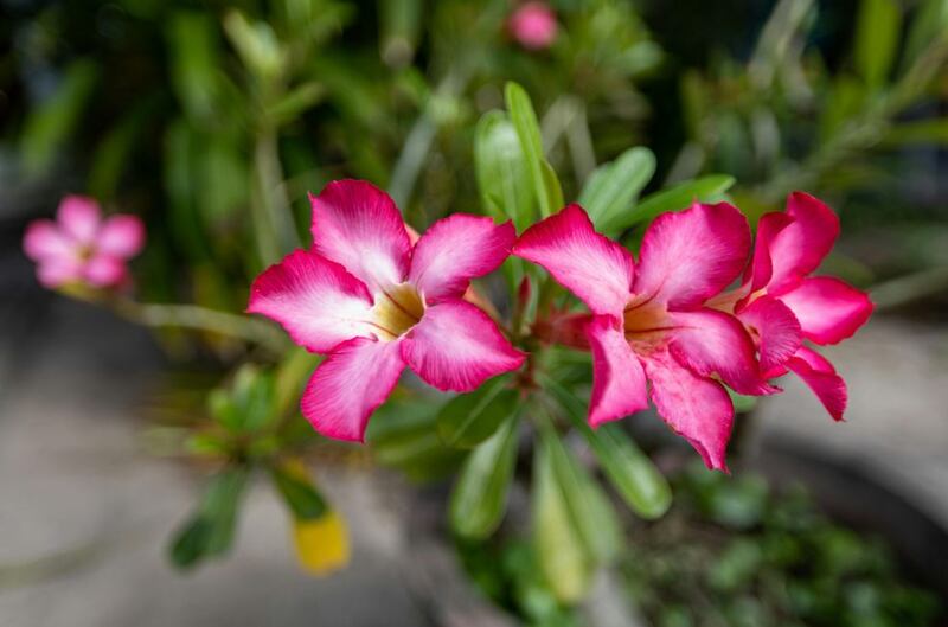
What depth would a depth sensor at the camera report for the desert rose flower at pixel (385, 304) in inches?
10.5 in
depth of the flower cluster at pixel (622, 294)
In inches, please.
9.9 in
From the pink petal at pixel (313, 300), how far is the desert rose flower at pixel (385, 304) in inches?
0.9 in
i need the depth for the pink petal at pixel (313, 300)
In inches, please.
10.0 in
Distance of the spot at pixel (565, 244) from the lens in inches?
9.6 in
